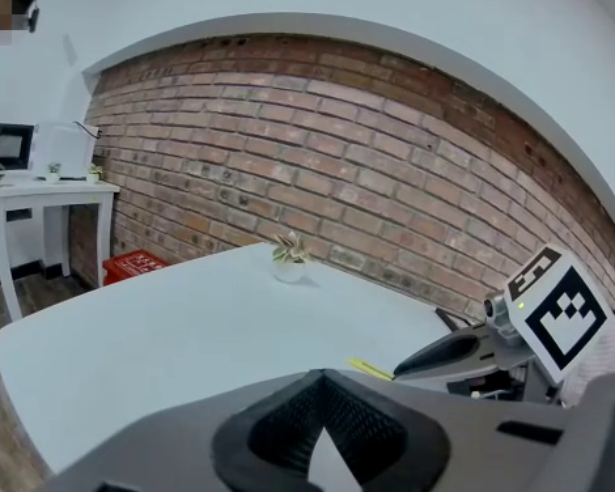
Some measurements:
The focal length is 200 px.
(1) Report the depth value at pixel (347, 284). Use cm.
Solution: About 47.1 cm.
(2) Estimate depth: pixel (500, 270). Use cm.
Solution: About 47.4 cm.
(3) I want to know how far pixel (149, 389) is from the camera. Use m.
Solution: About 0.095 m.
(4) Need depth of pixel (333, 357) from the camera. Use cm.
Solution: About 19.5 cm.
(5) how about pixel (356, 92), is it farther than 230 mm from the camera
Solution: Yes.
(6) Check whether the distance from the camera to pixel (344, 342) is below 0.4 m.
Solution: Yes.
